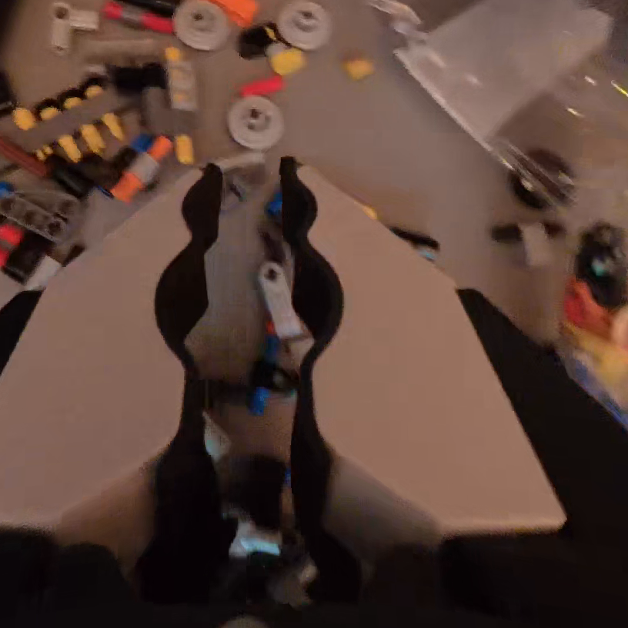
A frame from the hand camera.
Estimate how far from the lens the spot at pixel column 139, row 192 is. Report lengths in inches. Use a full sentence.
In camera coordinates, the spot at pixel column 139, row 192 has a depth of 7.7 inches.

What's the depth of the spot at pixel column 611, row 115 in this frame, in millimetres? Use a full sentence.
The camera sees the spot at pixel column 611, row 115 at a depth of 230 millimetres.

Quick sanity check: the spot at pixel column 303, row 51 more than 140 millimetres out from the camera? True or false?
true

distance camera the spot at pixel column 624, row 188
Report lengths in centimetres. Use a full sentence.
The depth of the spot at pixel column 624, row 188 is 22.6 centimetres.

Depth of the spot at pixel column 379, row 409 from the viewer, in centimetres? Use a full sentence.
The distance from the camera to the spot at pixel column 379, row 409 is 7.9 centimetres.

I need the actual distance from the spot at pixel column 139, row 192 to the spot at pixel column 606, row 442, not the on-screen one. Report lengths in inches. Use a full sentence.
A straight line from the spot at pixel column 139, row 192 to the spot at pixel column 606, row 442 would be 6.2 inches long.

